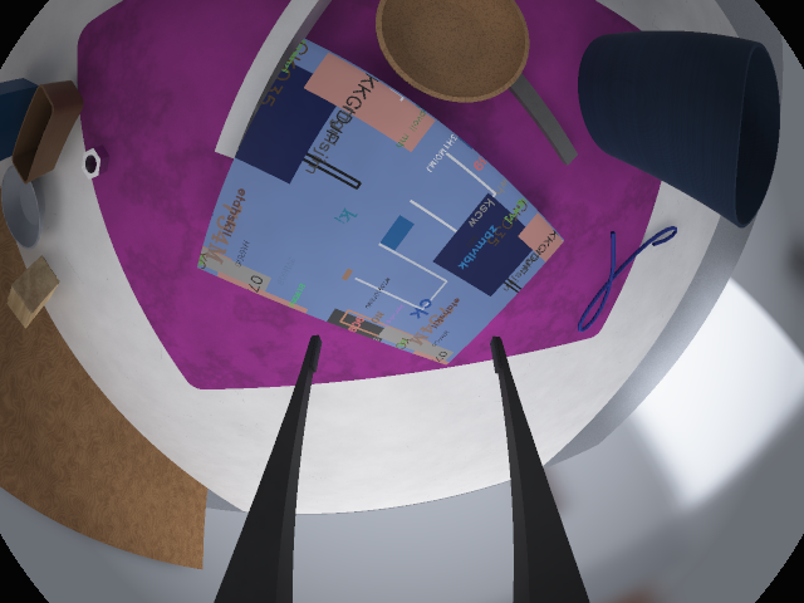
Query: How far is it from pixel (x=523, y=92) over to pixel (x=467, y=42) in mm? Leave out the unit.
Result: 45
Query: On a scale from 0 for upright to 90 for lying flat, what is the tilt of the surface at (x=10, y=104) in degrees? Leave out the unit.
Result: 0
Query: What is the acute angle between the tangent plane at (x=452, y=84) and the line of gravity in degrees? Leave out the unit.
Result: 47
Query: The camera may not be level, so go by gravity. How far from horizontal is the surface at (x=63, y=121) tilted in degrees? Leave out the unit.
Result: 90
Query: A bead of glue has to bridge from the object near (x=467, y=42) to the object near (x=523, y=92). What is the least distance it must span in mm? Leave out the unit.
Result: 11
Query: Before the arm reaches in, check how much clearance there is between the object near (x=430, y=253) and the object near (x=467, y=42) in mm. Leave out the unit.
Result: 7
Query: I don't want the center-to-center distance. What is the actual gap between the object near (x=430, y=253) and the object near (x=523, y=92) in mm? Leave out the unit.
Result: 45
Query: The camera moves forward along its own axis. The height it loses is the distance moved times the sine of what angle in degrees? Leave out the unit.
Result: 51
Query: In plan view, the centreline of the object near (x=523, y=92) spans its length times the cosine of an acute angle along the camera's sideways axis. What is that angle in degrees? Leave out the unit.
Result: 41
